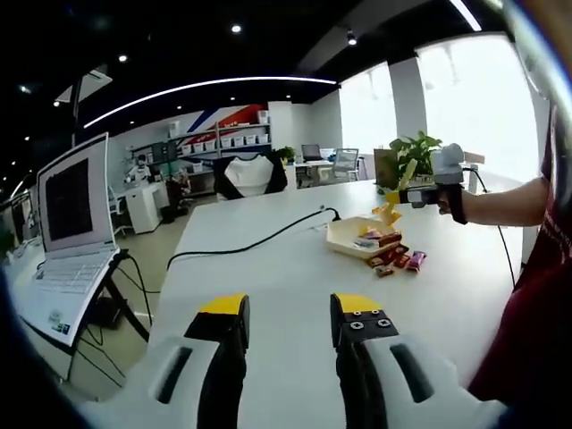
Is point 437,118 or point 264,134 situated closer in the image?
point 437,118

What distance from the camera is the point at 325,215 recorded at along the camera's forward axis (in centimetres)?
70.3

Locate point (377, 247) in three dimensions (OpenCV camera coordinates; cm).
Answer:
(21.4, 8.6, 42.8)

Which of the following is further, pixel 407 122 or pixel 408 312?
pixel 407 122

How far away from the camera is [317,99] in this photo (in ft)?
14.850

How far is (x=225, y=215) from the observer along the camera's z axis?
788mm

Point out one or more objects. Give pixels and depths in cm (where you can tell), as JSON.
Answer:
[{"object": "shallow beige container", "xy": [350, 236], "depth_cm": 51.3}, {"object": "laptop", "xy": [73, 223]}, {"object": "black cable", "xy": [262, 241]}, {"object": "white table", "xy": [268, 277], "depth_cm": 37.9}]

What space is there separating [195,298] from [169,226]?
3.133 meters

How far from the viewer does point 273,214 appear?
0.762 metres

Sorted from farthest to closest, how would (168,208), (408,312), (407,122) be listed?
(168,208)
(407,122)
(408,312)

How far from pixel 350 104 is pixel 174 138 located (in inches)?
169.28

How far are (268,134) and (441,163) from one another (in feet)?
16.072

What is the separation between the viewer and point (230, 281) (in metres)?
0.367

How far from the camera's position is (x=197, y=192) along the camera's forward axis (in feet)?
14.300

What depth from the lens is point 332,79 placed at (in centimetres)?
333.5

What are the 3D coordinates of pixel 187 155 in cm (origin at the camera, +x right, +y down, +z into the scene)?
(-268.0, -147.5, 415.4)

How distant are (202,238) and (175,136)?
4.698 meters

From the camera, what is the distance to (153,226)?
2535 mm
